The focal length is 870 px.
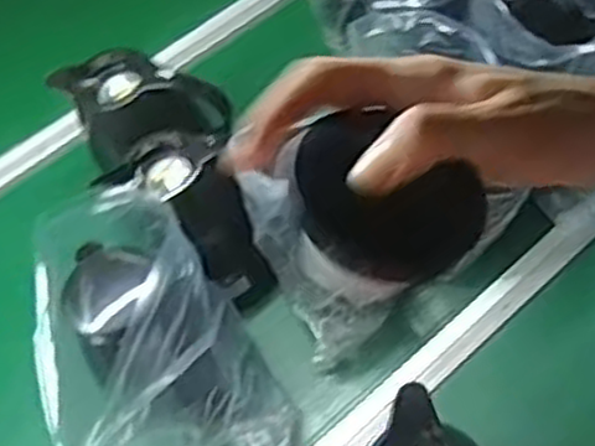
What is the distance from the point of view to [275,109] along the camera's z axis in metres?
0.35

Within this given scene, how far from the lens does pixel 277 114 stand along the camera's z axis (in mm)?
348

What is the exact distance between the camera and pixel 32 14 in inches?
51.23

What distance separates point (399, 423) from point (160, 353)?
195 mm

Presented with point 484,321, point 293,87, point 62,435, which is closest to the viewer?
point 293,87

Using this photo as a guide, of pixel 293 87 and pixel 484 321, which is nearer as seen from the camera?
pixel 293 87

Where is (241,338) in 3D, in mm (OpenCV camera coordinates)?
(-48, 107, 844)

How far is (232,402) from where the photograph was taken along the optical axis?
0.79 m

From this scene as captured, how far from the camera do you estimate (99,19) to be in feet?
4.35

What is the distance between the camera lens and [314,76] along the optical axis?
1.124 feet

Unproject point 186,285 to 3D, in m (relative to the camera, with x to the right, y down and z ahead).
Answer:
(-0.086, 0.049, 0.739)

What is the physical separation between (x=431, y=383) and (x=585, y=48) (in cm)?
37.5

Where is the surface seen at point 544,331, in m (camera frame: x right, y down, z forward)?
(0.271, 0.121, 0.932)

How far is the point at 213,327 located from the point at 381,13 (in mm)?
332

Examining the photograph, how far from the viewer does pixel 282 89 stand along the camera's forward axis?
0.35 m

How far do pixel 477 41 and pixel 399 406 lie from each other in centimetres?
34.4

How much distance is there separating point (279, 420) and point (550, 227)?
1.070 feet

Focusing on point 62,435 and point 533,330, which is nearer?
point 62,435

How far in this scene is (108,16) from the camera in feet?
4.35

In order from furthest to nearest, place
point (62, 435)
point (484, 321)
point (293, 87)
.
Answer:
point (484, 321) > point (62, 435) > point (293, 87)

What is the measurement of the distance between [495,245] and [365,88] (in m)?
0.59

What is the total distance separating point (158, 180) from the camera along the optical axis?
845 millimetres
